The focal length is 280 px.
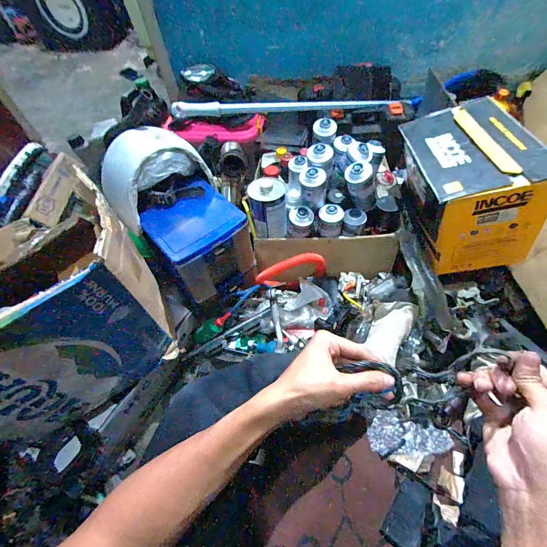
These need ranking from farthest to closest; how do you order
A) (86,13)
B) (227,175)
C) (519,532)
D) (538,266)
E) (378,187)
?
(86,13), (227,175), (378,187), (538,266), (519,532)

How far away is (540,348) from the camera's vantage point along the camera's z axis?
650 millimetres

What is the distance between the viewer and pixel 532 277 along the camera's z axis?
0.66 metres

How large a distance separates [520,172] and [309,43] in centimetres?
80.6

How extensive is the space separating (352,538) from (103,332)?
0.60 m

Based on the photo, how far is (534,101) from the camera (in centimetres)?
92.6

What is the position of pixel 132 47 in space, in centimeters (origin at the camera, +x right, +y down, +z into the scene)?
(-98.1, -157.8, 198.3)

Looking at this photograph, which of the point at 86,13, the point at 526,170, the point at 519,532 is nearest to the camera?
the point at 519,532

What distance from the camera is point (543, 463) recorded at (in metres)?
0.22

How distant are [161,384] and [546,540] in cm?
62.4

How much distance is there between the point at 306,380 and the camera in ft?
0.94

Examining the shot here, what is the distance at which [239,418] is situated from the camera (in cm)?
29.8

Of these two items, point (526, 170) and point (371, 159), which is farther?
point (371, 159)

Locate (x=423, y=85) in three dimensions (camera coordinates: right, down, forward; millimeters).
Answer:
(527, -660, 1000)

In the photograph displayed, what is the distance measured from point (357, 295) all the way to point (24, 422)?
695 millimetres

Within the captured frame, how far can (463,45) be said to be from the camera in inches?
37.82

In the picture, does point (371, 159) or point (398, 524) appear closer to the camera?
point (398, 524)

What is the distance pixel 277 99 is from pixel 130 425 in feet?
3.55

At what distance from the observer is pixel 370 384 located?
0.28m

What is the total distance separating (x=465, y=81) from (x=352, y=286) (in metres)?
0.92

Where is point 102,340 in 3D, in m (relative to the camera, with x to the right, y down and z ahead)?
(-0.278, 0.110, 0.462)

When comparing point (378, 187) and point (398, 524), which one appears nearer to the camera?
point (398, 524)

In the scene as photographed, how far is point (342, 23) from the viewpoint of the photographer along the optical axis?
2.982 feet
